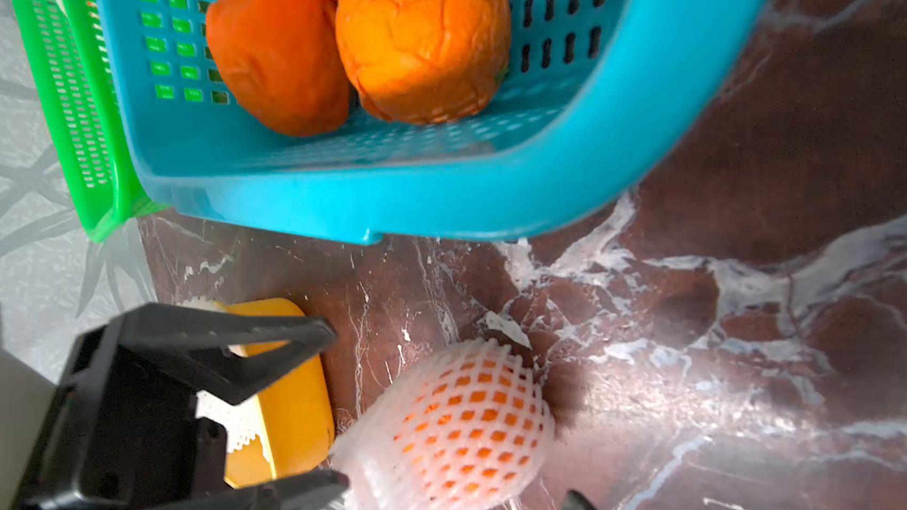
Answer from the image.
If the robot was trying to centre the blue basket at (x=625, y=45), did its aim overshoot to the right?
No
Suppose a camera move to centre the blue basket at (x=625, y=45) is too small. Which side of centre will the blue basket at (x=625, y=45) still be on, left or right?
Right
